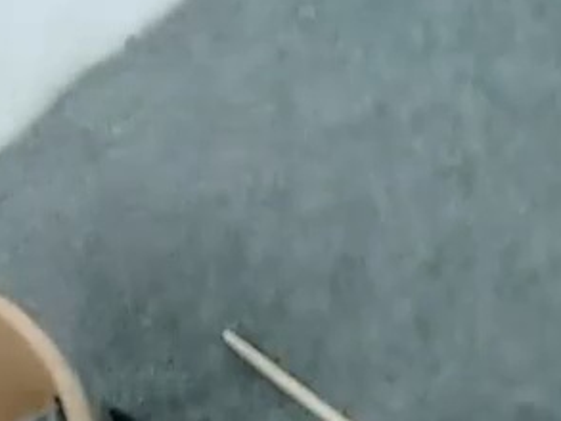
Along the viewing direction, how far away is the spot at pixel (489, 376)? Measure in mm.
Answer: 372 mm
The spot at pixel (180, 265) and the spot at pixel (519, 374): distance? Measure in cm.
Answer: 15.8 cm
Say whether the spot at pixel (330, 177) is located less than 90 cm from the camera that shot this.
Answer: yes
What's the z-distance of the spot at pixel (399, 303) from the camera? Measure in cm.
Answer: 39.4 cm
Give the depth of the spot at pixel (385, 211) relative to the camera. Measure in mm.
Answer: 420 mm
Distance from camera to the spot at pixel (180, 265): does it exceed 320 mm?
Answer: yes
